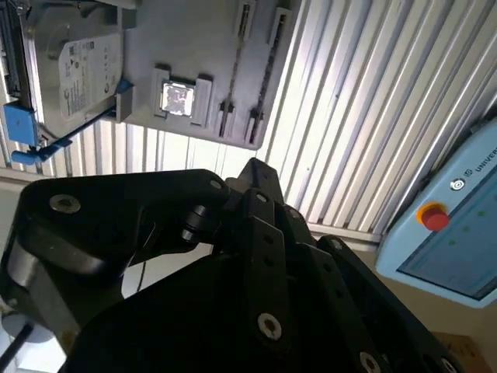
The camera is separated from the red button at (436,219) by 38 cm.
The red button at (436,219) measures 3 cm across.
